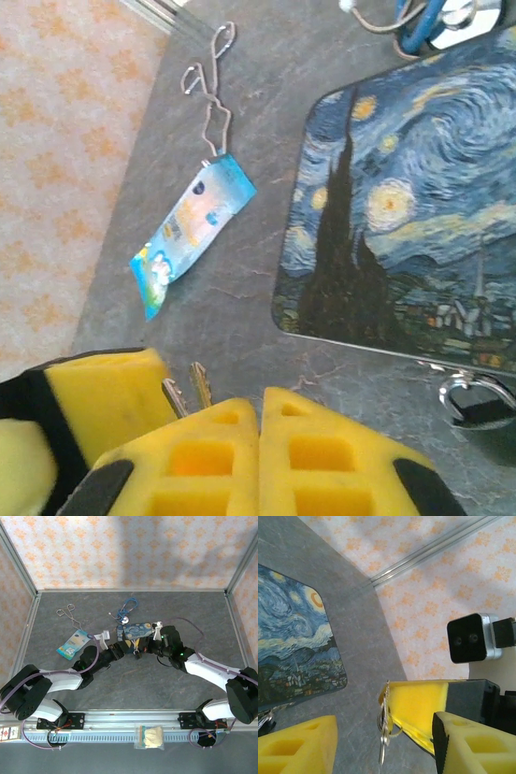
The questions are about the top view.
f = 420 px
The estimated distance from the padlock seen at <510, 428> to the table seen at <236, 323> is 21.9 cm.
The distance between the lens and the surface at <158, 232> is 46.0 cm.
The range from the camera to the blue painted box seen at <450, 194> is 15.4 cm.
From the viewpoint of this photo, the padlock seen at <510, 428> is 16.1 cm away.
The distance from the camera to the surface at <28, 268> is 63.6 cm.
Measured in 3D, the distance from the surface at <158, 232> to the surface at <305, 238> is 28.7 cm.
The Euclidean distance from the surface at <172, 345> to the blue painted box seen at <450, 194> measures 31.6 cm.
